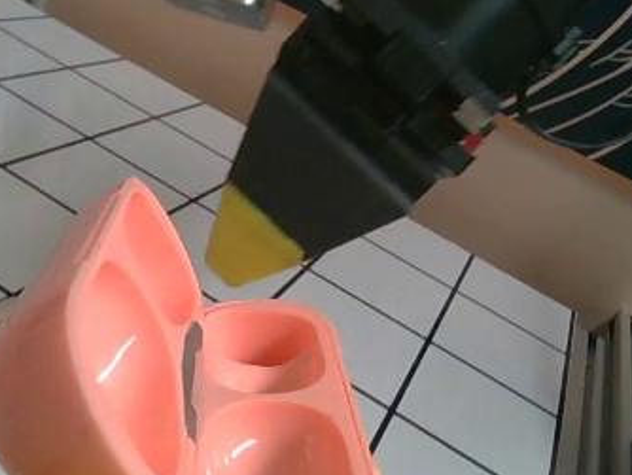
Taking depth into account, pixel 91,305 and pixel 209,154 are 58.7 cm apart.
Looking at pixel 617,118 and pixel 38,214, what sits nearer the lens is pixel 38,214.
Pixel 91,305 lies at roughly 6.8 cm from the camera.
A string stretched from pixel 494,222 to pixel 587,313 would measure 12.5 cm.
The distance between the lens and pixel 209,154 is 64.5 cm.
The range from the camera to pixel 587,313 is 74.7 cm.
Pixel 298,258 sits 23.7 cm from the camera.
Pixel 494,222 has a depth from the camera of 75.1 cm.
